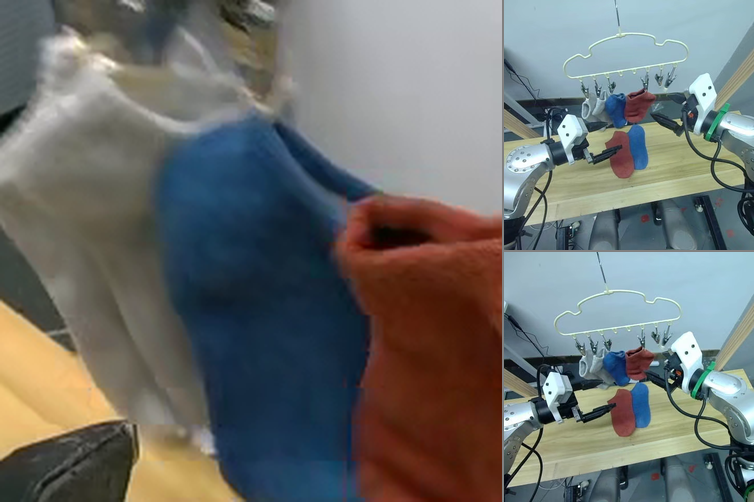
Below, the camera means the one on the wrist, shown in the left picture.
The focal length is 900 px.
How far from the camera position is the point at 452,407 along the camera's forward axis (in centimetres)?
27.3

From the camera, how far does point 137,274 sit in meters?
0.340

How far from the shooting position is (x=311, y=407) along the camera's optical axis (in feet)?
1.102

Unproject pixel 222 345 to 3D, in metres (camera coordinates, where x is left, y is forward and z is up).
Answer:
(0.010, 0.330, -0.035)

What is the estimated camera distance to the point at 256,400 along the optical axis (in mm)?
340

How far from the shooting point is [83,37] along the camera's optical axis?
0.301 meters

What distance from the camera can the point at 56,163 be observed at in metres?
0.308

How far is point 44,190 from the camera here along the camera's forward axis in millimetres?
315

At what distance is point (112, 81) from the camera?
0.969 feet

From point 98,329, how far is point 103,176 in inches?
3.06

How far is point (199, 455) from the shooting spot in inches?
15.62

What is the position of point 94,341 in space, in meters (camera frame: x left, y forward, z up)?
(0.061, 0.366, -0.037)

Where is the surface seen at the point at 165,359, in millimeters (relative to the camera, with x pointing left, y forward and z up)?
(33, 364, -44)
